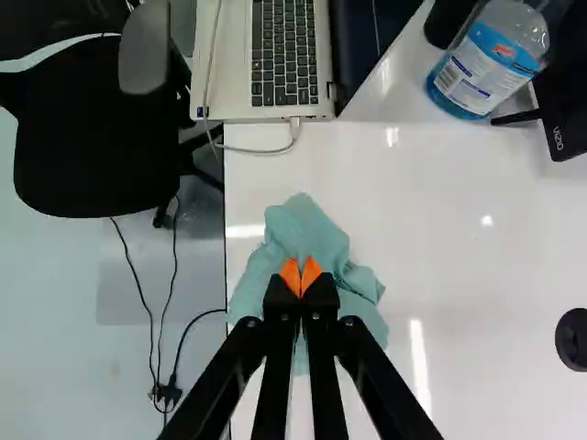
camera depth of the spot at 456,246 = 316 mm
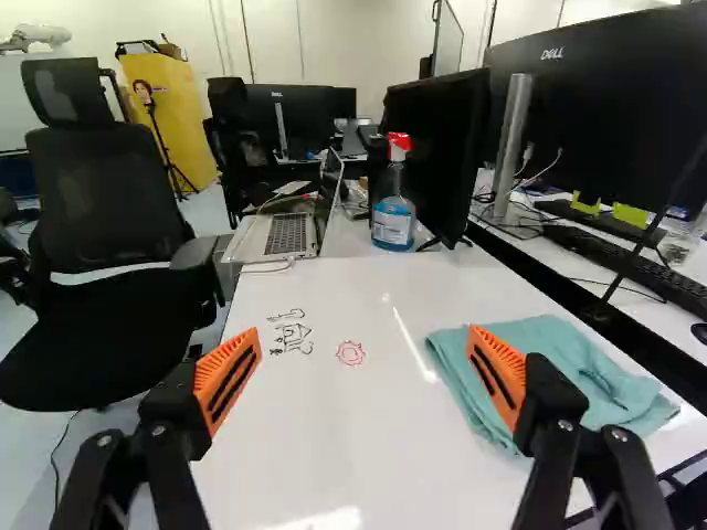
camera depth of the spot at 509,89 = 683 mm
